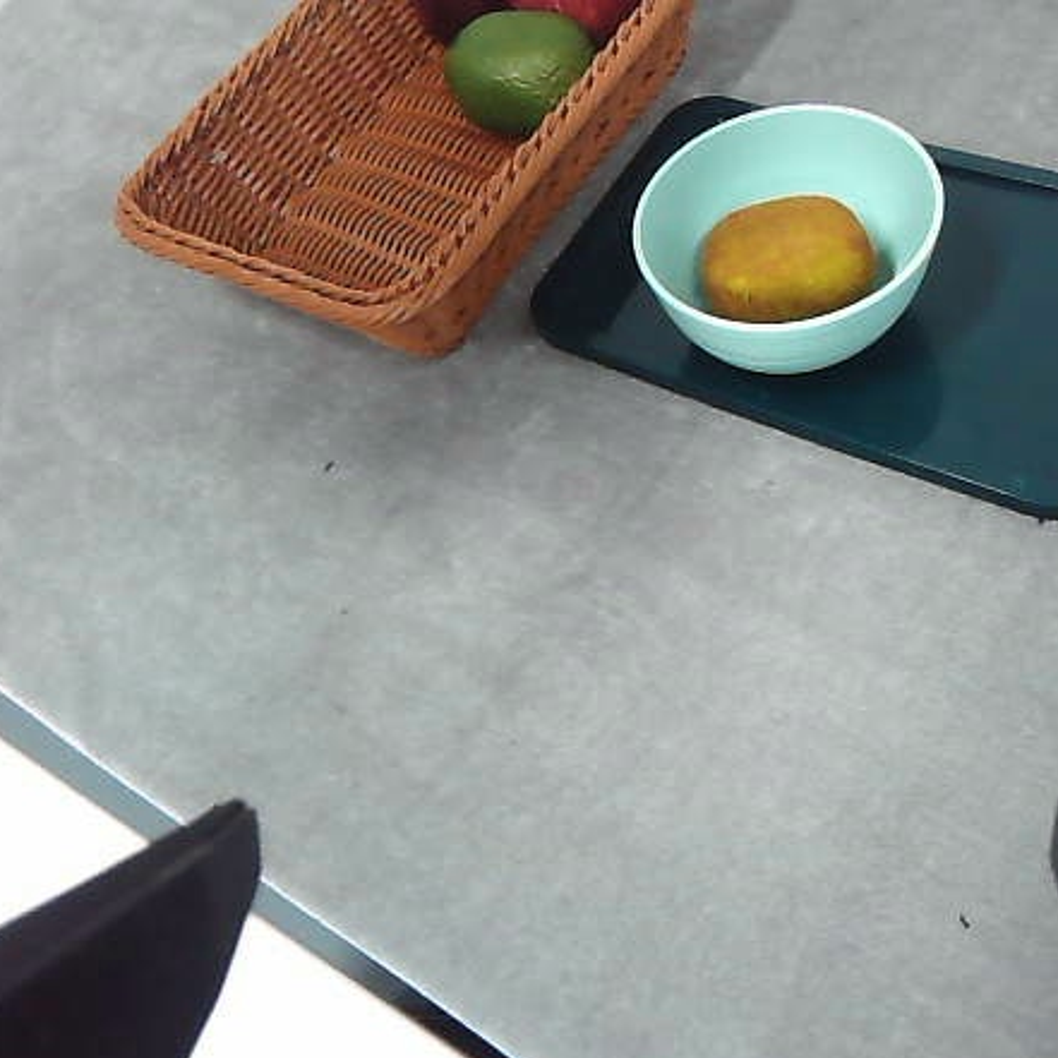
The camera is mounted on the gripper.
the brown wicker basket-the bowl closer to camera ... bowl
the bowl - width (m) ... 0.121
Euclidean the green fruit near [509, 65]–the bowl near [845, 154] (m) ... 0.167
